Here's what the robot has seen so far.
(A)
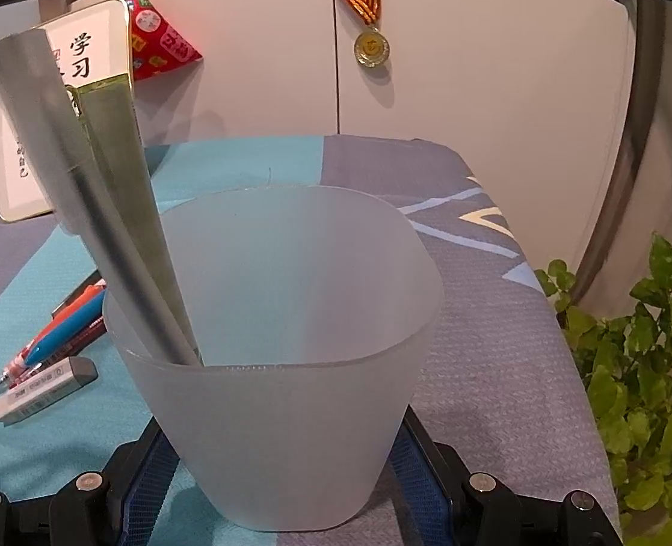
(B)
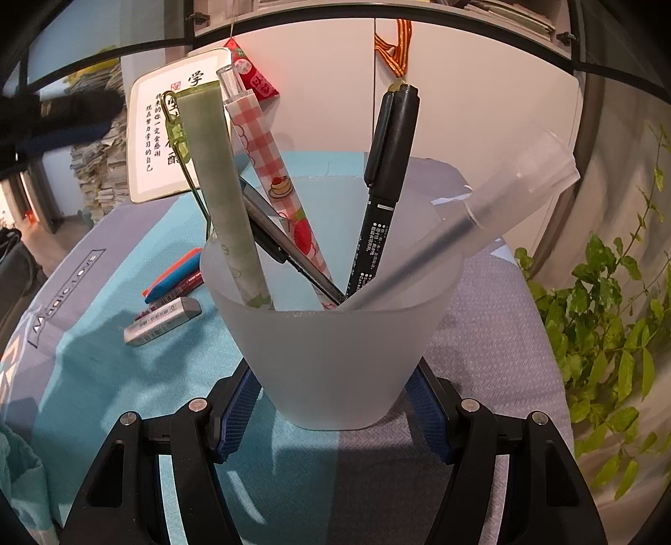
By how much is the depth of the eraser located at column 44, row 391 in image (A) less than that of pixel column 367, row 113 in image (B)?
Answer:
36.6 cm
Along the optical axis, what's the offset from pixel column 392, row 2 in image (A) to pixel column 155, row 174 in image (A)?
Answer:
About -9.9 cm
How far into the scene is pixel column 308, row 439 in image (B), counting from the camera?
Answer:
About 10.8 cm
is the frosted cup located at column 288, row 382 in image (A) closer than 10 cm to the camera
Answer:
Yes
